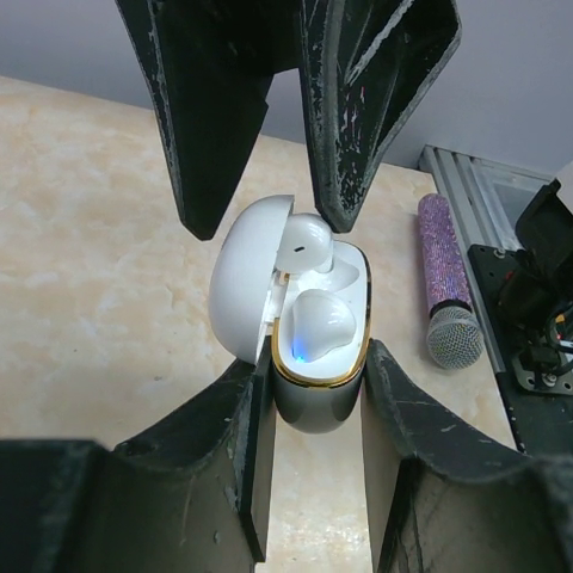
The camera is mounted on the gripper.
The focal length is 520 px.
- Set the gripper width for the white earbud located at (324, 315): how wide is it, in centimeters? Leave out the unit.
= 1.4
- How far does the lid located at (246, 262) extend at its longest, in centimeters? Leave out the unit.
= 3.8
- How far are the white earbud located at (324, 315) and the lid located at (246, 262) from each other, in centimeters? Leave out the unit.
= 2.2
